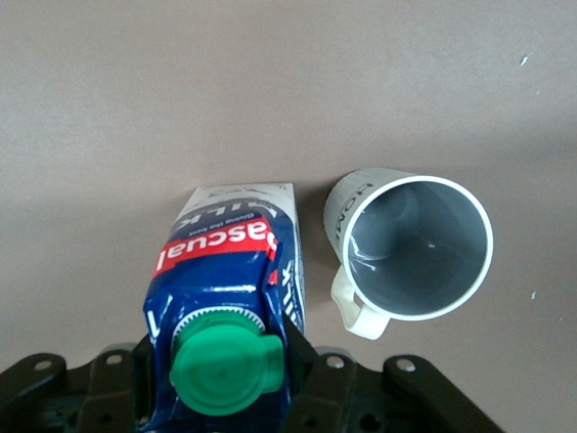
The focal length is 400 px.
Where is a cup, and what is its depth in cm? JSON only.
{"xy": [409, 235], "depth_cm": 30.5}
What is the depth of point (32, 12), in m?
0.30
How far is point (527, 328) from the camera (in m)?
0.32
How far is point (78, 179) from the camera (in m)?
0.31
